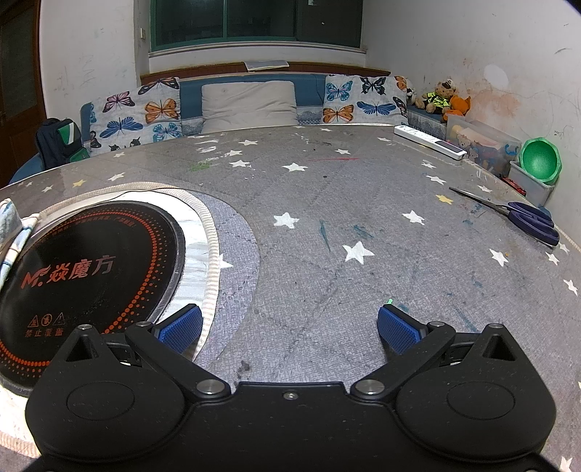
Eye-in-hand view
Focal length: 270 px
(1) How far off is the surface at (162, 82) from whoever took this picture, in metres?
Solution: 1.361 m.
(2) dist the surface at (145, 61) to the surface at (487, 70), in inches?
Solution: 104.8 in.
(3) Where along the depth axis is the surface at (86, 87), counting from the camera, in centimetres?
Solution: 135.1 cm.
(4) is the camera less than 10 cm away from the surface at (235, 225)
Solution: No.
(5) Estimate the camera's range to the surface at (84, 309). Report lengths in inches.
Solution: 5.9 in.
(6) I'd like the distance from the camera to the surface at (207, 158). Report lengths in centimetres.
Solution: 36.3 cm.
